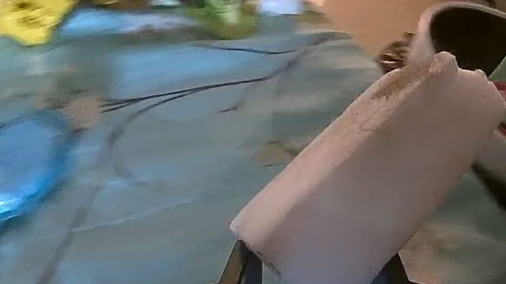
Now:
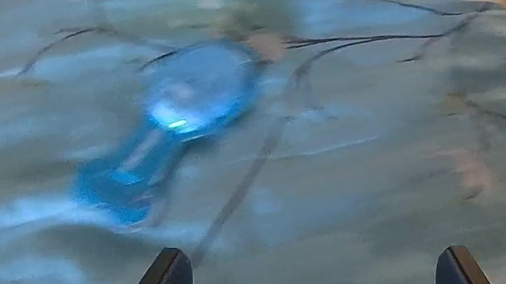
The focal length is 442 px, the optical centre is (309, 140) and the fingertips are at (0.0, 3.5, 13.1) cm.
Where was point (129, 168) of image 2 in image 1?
out of view
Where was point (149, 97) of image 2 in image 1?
out of view
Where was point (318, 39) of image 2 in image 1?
[135, 98]
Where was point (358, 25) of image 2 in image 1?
[177, 78]
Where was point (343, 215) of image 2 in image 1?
[150, 282]
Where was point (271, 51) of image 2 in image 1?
[87, 117]
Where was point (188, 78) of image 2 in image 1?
[2, 159]
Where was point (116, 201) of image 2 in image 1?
out of view
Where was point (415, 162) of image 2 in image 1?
[225, 221]
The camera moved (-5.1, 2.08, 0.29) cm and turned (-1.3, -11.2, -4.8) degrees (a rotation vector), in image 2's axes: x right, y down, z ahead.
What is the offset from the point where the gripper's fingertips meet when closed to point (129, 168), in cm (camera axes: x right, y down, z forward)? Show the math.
Same point in image 1: out of view, so can't triangulate
Estimated depth ≈ 15.9 cm
Right of the camera ≈ -6.9 cm
Down from the camera ≈ 1.1 cm
From the fingertips = (right, down, depth) - fingertips = (-6.9, 1.1, 15.9) - (0.0, 3.5, 13.1) = (-6.9, -2.4, 2.8) cm
Between the fingers? no
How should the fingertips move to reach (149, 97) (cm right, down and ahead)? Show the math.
Same point in image 1: out of view, so can't triangulate
Estimated depth ≈ 17.8 cm
Right of the camera ≈ -6.8 cm
Down from the camera ≈ -1.8 cm
From the fingertips = (right, down, depth) - fingertips = (-6.8, -1.8, 17.8) - (0.0, 3.5, 13.1) = (-6.8, -5.3, 4.7) cm
Between the fingers? no
